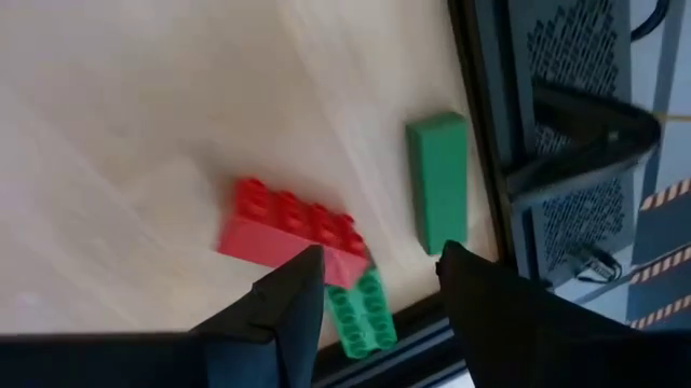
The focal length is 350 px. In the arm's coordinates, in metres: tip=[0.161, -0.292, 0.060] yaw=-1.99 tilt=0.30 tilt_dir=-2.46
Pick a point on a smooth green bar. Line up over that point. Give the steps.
Smooth green bar: at (439, 180)
Going straight down, the gripper lands at: (333, 172)
Error right in the image ≈ 0.048 m
Error up in the image ≈ -0.004 m
Image right, in the arm's axes = (cos(yaw), sin(yaw)) = (cos(-1.99), sin(-1.99)) = (-0.407, -0.913)
Image up, in the arm's axes = (-sin(yaw), cos(yaw)) = (0.913, -0.407)
Move = error right × image right + error up × image up = 0.048 × (-0.407, -0.913) + (-0.004) × (0.913, -0.407) = (-0.023, -0.042) m
Goal = tip + move = (0.161, -0.292) + (-0.023, -0.042) = (0.138, -0.334) m
Distance to move = √((-0.023)² + (-0.042)²) = 0.048 m
Lined up to begin with (within 0.02 m)? 0.048 ≥ 0.02, so no
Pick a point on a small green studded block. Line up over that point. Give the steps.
Small green studded block: at (362, 310)
Going straight down, the gripper lands at: (333, 172)
Error right in the image ≈ 0.011 m
Error up in the image ≈ -0.077 m
Image right, in the arm's axes = (cos(yaw), sin(yaw)) = (cos(-1.99), sin(-1.99)) = (-0.407, -0.913)
Image up, in the arm's axes = (-sin(yaw), cos(yaw)) = (0.913, -0.407)
Move = error right × image right + error up × image up = 0.011 × (-0.407, -0.913) + (-0.077) × (0.913, -0.407) = (-0.075, 0.021) m
Goal = tip + move = (0.161, -0.292) + (-0.075, 0.021) = (0.086, -0.271) m
Distance to move = √((-0.075)² + 0.021²) = 0.078 m
Lined up to begin with (within 0.02 m)? 0.078 ≥ 0.02, so no
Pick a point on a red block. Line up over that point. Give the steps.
Red block: at (287, 225)
Going straight down, the gripper lands at: (333, 172)
Error right in the image ≈ -0.025 m
Error up in the image ≈ -0.009 m
Image right, in the arm's axes = (cos(yaw), sin(yaw)) = (cos(-1.99), sin(-1.99)) = (-0.407, -0.913)
Image up, in the arm's axes = (-sin(yaw), cos(yaw)) = (0.913, -0.407)
Move = error right × image right + error up × image up = -0.025 × (-0.407, -0.913) + (-0.009) × (0.913, -0.407) = (0.002, 0.026) m
Goal = tip + move = (0.161, -0.292) + (0.002, 0.026) = (0.163, -0.266) m
Distance to move = √(0.002² + 0.026²) = 0.026 m
Lined up to begin with (within 0.02 m)? 0.026 ≥ 0.02, so no
